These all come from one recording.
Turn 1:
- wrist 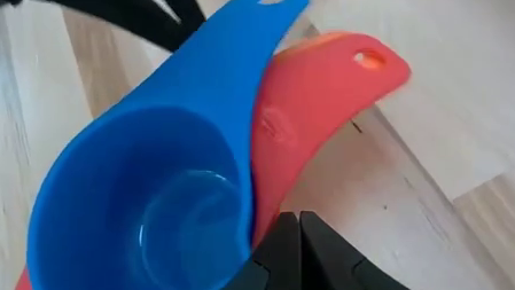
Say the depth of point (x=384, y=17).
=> Maybe 189 mm.
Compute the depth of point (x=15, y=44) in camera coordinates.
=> Roughly 263 mm.
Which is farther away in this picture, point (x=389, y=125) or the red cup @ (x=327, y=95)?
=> I'd go with point (x=389, y=125).
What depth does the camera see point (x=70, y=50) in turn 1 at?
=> 245 mm from the camera.
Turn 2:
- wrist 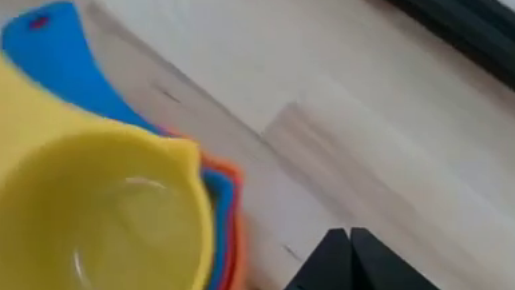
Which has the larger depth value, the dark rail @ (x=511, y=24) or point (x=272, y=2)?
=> It would be point (x=272, y=2).
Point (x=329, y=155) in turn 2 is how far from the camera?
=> It's 195 mm away.
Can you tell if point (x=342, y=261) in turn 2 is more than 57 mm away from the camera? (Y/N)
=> Y
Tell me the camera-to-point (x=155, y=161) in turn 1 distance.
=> It's 134 mm away.
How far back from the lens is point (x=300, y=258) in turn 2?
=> 183 mm.
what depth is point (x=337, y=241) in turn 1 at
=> Approximately 84 mm.
